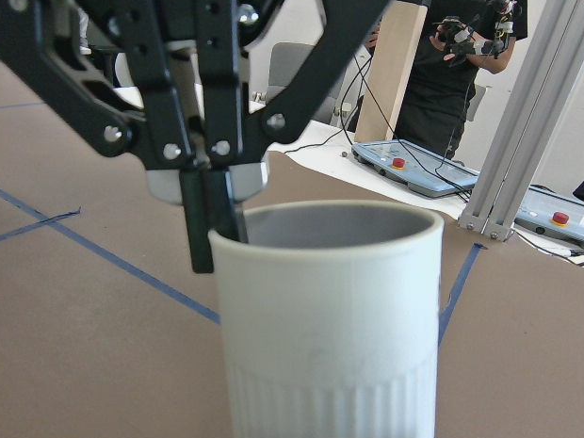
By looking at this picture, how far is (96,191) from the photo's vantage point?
0.55m

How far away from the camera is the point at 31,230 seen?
45.2cm

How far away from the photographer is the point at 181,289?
0.41 meters

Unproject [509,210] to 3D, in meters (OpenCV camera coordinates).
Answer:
(0.288, -0.011, 0.577)

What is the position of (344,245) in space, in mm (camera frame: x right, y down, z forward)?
(22, 11, 180)

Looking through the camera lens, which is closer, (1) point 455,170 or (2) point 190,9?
(2) point 190,9

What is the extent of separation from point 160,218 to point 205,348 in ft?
0.72

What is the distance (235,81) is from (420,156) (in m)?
1.11

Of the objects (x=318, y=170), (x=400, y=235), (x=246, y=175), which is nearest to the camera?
(x=246, y=175)

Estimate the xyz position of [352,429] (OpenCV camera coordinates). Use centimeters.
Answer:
(1.7, 6.0, 12.5)

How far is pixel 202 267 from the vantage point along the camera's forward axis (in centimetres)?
14.6

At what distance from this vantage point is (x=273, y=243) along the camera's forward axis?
17.9 centimetres

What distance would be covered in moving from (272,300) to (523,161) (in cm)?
53.1

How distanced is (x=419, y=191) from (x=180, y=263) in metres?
0.70

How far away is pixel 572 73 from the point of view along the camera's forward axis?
49.4cm

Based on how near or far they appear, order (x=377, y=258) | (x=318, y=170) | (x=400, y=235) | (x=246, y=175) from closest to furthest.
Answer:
1. (x=377, y=258)
2. (x=246, y=175)
3. (x=400, y=235)
4. (x=318, y=170)

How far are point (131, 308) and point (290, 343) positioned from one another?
29.3 centimetres

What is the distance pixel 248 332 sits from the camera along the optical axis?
0.409 ft

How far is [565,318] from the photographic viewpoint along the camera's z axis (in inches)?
18.48

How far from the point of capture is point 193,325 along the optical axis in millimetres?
367

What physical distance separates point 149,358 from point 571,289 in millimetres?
488

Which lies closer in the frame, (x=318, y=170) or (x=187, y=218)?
(x=187, y=218)

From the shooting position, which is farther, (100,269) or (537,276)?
(537,276)
